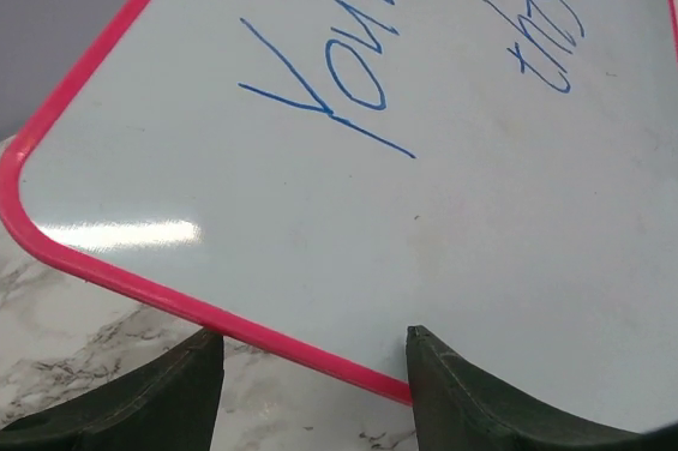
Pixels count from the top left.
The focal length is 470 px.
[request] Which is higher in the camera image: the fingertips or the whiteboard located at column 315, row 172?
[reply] The whiteboard located at column 315, row 172.
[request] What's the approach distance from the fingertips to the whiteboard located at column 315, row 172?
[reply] 42 mm.
